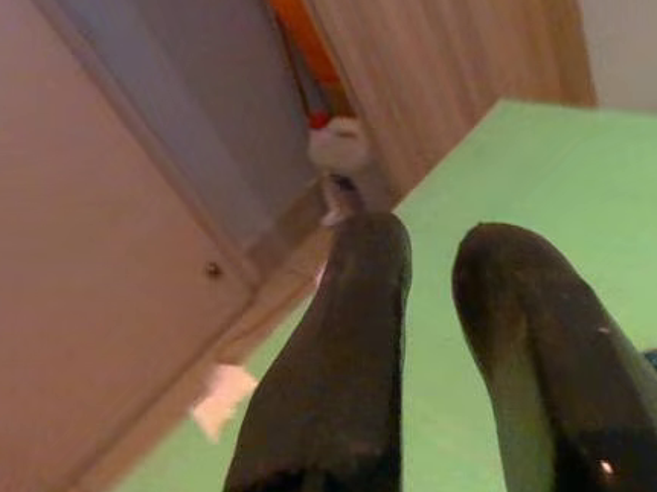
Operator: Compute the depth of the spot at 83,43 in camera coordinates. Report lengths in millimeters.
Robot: about 979 millimeters
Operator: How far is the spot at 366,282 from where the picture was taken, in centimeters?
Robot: about 7.6 centimeters
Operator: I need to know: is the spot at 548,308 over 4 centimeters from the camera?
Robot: yes
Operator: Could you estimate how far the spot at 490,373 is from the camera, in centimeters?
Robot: about 8.5 centimeters
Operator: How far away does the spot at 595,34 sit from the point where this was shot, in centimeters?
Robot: about 45.2 centimeters
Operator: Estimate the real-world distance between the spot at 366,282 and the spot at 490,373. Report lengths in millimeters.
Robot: about 24 millimeters
